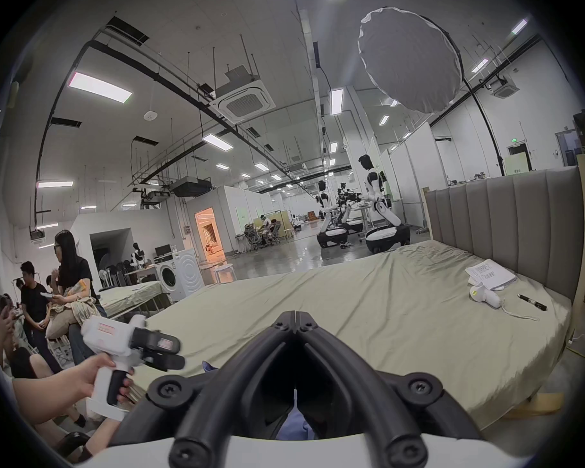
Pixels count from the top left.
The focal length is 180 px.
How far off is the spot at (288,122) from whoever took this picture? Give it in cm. about 727.4 centimetres
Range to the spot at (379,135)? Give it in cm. about 845.9 centimetres
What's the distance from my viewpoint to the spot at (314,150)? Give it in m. about 8.790 metres
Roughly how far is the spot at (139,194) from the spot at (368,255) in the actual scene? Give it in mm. about 8989 millimetres
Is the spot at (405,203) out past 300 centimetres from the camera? yes
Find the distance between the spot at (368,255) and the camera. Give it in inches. about 109.6 inches
